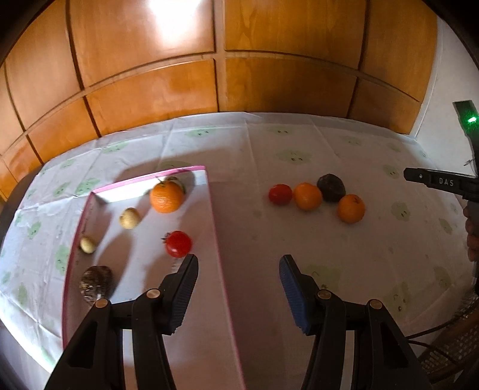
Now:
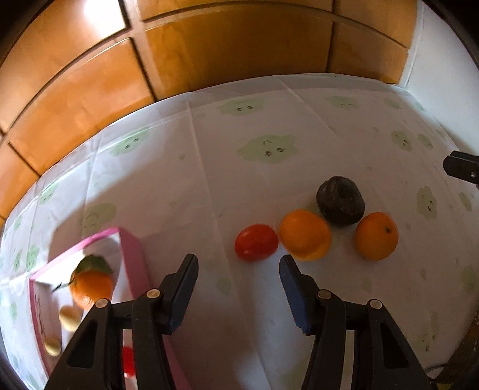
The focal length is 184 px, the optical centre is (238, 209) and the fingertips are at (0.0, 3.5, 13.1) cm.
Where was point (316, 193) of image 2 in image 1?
[317, 181]
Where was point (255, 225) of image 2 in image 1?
[281, 184]
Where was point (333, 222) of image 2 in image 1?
[325, 197]
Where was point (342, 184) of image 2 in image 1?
[333, 177]
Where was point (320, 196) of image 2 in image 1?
[319, 182]
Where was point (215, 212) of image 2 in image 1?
[258, 179]
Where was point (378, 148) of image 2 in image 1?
[368, 171]
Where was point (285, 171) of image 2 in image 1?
[301, 169]
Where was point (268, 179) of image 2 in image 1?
[291, 171]
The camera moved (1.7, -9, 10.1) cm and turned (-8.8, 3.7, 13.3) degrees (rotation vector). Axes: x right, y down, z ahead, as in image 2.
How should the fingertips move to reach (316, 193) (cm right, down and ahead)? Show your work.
Same point in image 1: (317, 181)
Lens distortion: too large to triangulate
Depth by eye ≈ 14.6 cm
Right of the camera ≈ 6.7 cm
Down from the camera ≈ -1.3 cm
From the fingertips = (right, down, depth) - fingertips = (6.7, -1.3, 14.6) - (0.0, 3.5, 13.1) = (6.7, -4.8, 1.5) cm
Between the fingers? no
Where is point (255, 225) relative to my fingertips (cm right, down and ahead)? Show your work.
Same point in image 1: (281, 184)
Lens distortion: small
With the camera's turn undone = (281, 184) rotated by (8.8, -3.7, -13.3) degrees = (260, 147)
Parallax in y = 147 - 225 = -78 px
Pixels from centre = 147 - 209 = -62 px
Depth = (focal length × move down - pixels from centre × move ahead) / parallax = (184 × (-9) - (-62) × 10.1) / (-78) = (-1656 - (-626.2)) / (-78) = -1029.8 / (-78) = 13.2 cm
Right of the camera = (x - centre x) × depth / focal length = (255 - 238) × 13.2 / 184 = 1.2 cm
Down from the camera = (y - centre y) × depth / focal length = (225 - 209) × 13.2 / 184 = 1.1 cm
From the fingertips = (right, down, depth) - fingertips = (1.2, 1.1, 13.2) - (0.0, 3.5, 13.1) = (1.2, -2.4, 0.1) cm
Between the fingers? no
